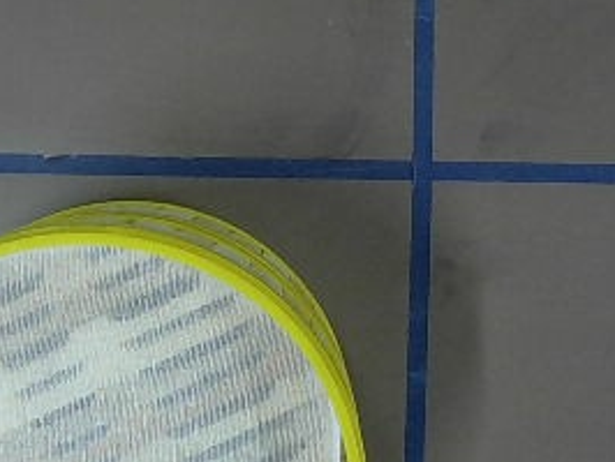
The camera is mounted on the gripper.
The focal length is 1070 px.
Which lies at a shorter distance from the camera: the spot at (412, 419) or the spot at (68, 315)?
the spot at (68, 315)

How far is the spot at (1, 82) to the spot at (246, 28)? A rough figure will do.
13 centimeters

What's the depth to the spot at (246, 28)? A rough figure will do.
53 centimeters

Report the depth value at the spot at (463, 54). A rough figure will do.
53 centimeters

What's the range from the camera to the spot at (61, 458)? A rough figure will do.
47 centimeters

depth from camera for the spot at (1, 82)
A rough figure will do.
54 centimeters

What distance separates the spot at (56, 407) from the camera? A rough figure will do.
47 centimeters

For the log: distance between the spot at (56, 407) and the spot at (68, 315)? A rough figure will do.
4 centimeters

